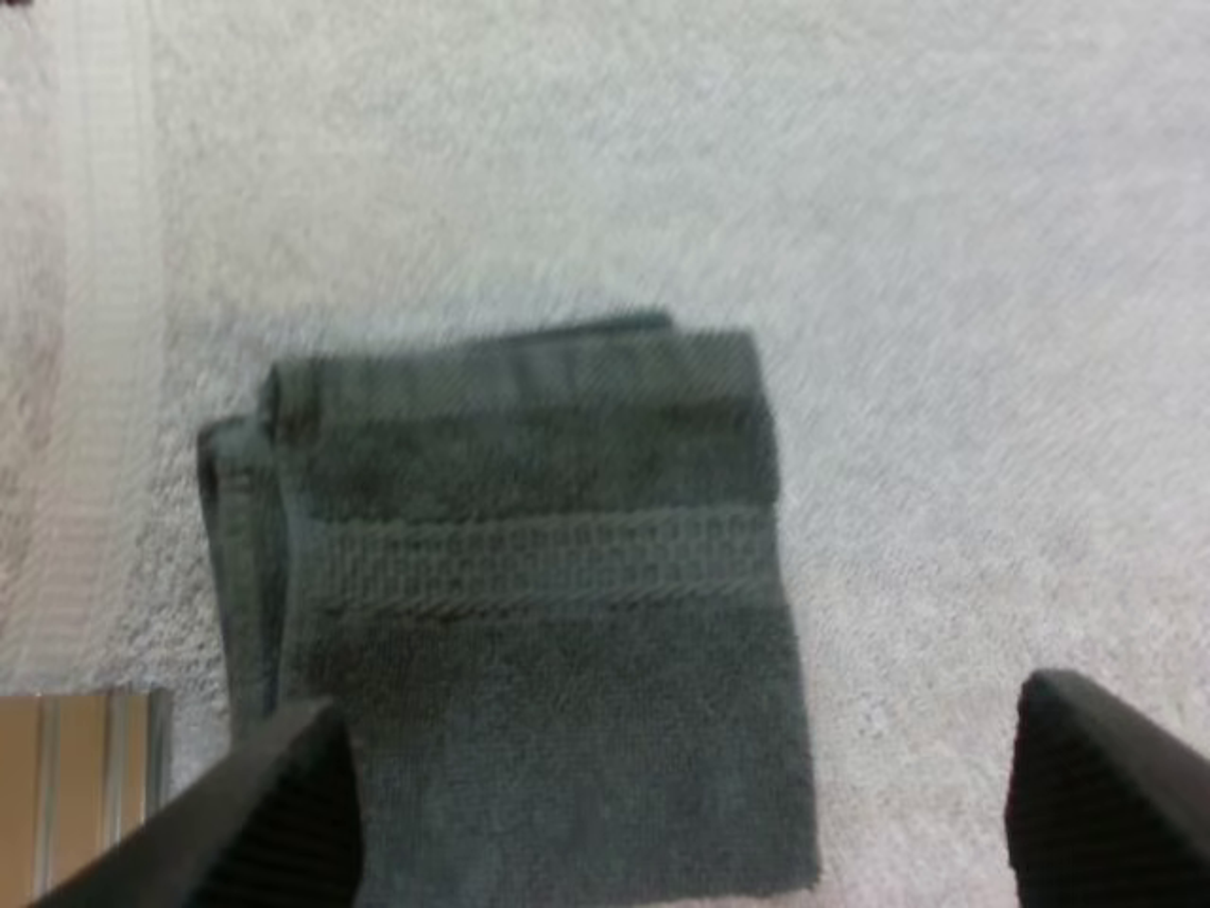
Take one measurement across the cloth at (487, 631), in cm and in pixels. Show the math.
Actual size: about 14.4 cm
Endpoints: (226, 661), (782, 598)
Size in the image = sqrt((782 - 226)^2 + (661 - 598)^2) = 560 px
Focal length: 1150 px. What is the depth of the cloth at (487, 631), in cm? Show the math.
Distance = focal length * actual size / size in the image = 1150 * 14.4 / 560 = 29.6 cm
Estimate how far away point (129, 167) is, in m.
0.370
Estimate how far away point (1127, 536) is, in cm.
36.1
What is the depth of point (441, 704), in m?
0.298
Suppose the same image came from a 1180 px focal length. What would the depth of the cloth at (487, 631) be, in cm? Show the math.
Distance = focal length * actual size / size in the image = 1180 * 14.4 / 560 = 30.3 cm
